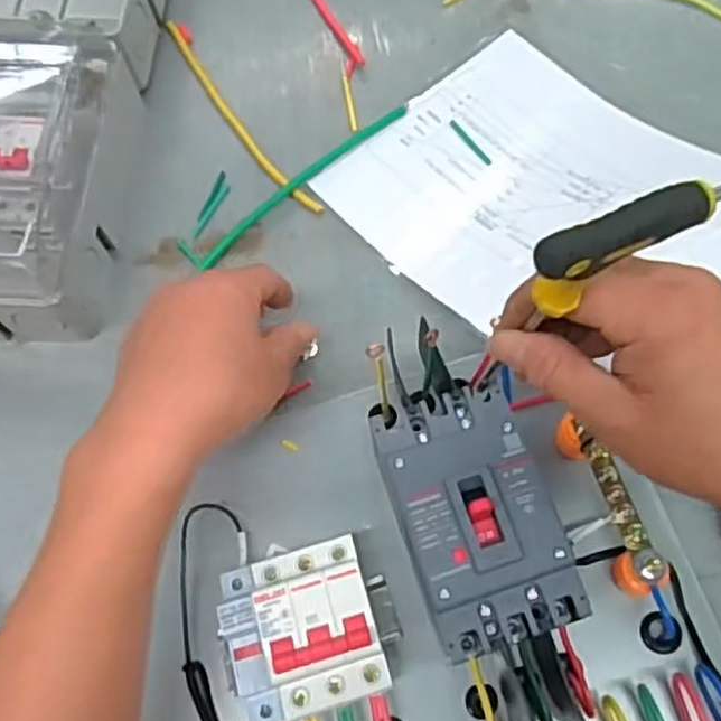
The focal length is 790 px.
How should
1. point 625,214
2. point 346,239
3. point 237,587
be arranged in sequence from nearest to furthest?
point 625,214
point 237,587
point 346,239

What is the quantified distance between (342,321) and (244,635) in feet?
0.69

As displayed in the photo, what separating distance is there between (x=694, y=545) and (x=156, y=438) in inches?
12.27

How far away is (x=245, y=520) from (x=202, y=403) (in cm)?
12.5

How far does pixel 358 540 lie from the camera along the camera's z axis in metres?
0.46

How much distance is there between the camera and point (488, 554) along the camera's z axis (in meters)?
0.38

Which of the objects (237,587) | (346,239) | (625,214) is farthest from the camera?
(346,239)

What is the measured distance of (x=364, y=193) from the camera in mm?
555

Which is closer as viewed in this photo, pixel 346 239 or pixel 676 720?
pixel 676 720

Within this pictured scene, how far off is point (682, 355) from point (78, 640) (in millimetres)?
260

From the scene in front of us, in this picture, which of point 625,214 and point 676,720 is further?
point 676,720

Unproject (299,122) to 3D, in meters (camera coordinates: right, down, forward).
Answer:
(-0.044, -0.175, 0.583)

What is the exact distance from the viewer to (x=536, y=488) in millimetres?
398

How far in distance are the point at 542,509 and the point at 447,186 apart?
0.26 meters

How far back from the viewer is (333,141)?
57.4 cm

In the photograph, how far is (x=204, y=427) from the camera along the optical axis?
1.194ft

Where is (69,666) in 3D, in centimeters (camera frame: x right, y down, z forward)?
(-11.2, 11.9, 31.5)

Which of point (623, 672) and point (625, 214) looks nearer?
point (625, 214)

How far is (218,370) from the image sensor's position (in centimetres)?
37.1

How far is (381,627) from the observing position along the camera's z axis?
439 mm

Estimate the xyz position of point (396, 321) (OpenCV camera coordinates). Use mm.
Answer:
(25, -25, 514)

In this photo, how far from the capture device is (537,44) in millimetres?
596

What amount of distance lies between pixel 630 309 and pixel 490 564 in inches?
5.94
